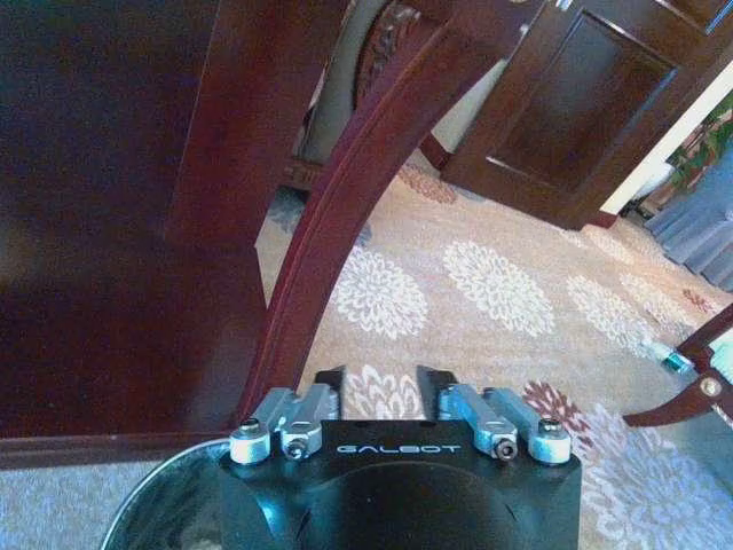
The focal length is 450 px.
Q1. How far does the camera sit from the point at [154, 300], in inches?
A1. 29.8 inches

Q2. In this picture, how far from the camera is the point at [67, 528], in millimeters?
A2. 543 millimeters

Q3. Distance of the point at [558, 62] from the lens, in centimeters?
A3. 175.0 centimeters

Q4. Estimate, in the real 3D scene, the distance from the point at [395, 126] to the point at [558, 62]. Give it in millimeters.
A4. 1673 millimeters

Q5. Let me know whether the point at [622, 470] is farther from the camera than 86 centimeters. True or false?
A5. True

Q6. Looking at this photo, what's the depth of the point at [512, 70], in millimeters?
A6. 1769 millimeters

